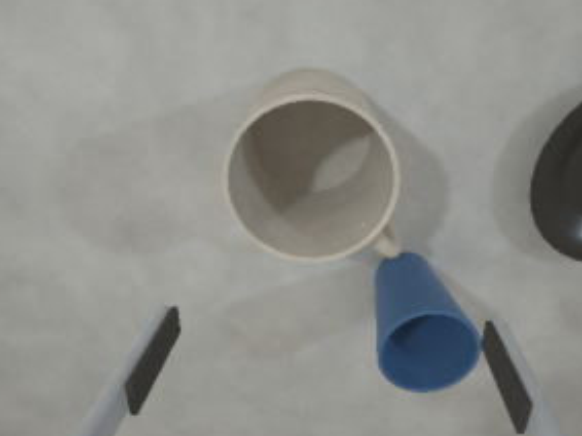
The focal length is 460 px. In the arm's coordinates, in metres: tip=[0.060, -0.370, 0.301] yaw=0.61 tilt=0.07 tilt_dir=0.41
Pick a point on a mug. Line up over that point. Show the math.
Mug: pixel (313, 171)
Going straight down, the gripper lands at: (319, 148)
Gap right in the picture ≈ -0.003 m
Gap up in the picture ≈ -0.017 m
Picture right, in the arm's axes = (cos(yaw), sin(yaw)) = (cos(0.61), sin(0.61)) = (0.820, 0.573)
Picture up, in the arm's axes = (-sin(yaw), cos(yaw)) = (-0.573, 0.820)
Move = gap right · picture right + gap up · picture up = -0.003 · (0.820, 0.573) + (-0.017) · (-0.573, 0.820) = (0.007, -0.016) m
New position = tip + move = (0.060, -0.370) + (0.007, -0.016) = (0.067, -0.386) m
Distance to move = √(0.007² + (-0.016)²) = 0.017 m
Lined up to begin with (within 0.02 m)? 0.017 < 0.02, so yes
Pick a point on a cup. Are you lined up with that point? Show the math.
Cup: pixel (426, 338)
Going straight down, the gripper lands at: (319, 148)
Gap right in the picture ≈ 0.083 m
Gap up in the picture ≈ -0.131 m
Picture right, in the arm's axes = (cos(yaw), sin(yaw)) = (cos(0.61), sin(0.61)) = (0.820, 0.573)
Picture up, in the arm's axes = (-sin(yaw), cos(yaw)) = (-0.573, 0.820)
Move = gap right · picture right + gap up · picture up = 0.083 · (0.820, 0.573) + (-0.131) · (-0.573, 0.820) = (0.143, -0.060) m
New position = tip + move = (0.060, -0.370) + (0.143, -0.060) = (0.203, -0.430) m
Distance to move = √(0.143² + (-0.060)²) = 0.155 m
Lined up (within 0.02 m)? 0.155 ≥ 0.02, so no
